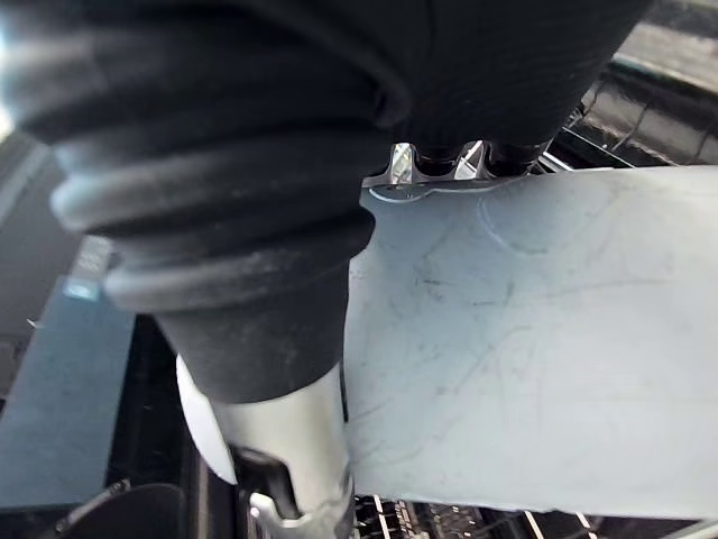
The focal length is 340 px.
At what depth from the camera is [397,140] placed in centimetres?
8.6

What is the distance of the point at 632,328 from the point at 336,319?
0.073 metres

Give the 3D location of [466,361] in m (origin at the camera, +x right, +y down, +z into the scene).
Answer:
(0.029, 0.019, 0.084)

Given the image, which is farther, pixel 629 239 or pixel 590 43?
pixel 629 239

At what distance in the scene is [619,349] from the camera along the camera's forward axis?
81 millimetres

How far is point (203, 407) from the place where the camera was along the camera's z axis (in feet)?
0.234

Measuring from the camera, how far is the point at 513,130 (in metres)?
0.088

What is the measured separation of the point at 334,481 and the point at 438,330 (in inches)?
1.64

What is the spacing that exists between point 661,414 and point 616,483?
1.9 cm

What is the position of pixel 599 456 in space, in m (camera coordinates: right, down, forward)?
(0.057, 0.040, 0.077)

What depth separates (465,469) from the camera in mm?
80

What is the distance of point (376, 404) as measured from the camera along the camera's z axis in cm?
8.5

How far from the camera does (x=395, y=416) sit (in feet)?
0.278

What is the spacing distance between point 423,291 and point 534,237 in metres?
0.032

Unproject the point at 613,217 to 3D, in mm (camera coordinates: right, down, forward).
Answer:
(69, -17, 88)

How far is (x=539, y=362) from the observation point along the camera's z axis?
0.082 meters

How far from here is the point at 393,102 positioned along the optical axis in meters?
0.057

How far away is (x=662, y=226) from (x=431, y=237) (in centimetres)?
5.8

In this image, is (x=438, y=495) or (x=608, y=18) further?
(x=438, y=495)

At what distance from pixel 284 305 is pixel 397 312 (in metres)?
0.039

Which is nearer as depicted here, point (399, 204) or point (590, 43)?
point (590, 43)
